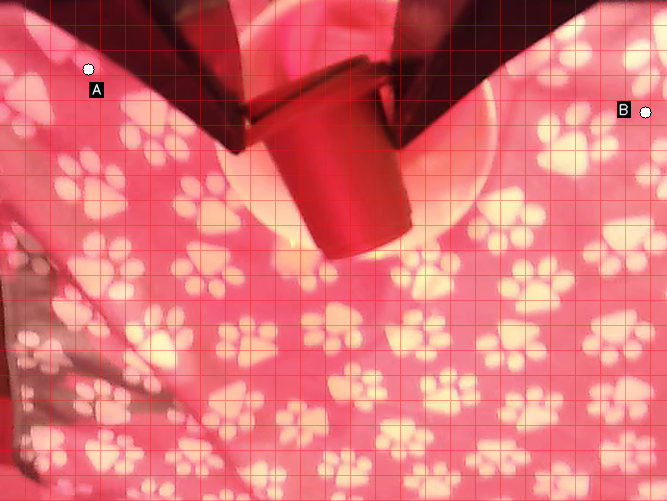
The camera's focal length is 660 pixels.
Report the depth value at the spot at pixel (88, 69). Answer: Roughly 0.269 metres
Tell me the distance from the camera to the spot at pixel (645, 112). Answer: Roughly 0.260 metres
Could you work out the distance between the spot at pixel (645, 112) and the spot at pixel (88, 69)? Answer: Roughly 0.220 metres
